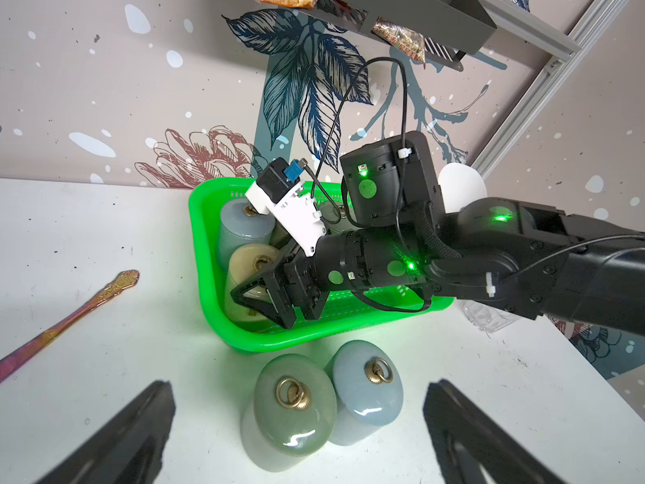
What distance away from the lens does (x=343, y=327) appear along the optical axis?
30.7 cm

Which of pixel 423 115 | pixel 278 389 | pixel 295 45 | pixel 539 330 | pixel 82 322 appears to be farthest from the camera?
pixel 423 115

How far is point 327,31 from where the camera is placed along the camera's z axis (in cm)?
47.9

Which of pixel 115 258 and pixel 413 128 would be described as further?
pixel 413 128

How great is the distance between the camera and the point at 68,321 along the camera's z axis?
0.291 m

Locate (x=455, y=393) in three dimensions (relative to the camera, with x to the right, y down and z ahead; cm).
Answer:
(4.1, 4.4, 8.9)

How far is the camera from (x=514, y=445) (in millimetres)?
71

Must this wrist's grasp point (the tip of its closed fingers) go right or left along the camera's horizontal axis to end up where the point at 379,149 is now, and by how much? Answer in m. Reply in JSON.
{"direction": "right", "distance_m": 0.050}

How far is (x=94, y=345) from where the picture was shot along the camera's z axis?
0.942 feet

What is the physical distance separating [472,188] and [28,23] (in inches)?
30.18

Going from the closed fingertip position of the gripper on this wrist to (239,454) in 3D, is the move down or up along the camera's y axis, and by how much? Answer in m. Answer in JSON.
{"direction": "down", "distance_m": 0.155}

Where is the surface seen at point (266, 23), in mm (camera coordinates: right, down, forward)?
(-93, -338, 434)

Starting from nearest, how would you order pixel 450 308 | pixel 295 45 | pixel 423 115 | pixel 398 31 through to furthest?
pixel 398 31, pixel 295 45, pixel 450 308, pixel 423 115

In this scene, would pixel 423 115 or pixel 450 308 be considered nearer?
pixel 450 308

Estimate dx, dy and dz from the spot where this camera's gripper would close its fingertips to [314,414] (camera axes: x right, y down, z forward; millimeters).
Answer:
(0, 93, 144)

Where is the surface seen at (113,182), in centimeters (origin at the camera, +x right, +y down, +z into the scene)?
(-40.0, -10.6, 48.3)

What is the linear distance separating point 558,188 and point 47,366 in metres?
0.984

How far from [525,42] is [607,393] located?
2.283 ft

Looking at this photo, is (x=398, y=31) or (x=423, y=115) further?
(x=423, y=115)

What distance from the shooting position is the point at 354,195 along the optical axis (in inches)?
9.13

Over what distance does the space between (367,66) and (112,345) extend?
0.612 metres

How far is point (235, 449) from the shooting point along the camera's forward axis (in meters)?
0.277

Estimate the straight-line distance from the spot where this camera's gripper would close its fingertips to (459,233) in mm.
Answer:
166

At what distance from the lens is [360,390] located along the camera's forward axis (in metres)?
0.273

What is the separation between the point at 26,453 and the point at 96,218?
29.0 cm

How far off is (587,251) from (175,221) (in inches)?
19.50

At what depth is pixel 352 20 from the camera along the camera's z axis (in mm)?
327
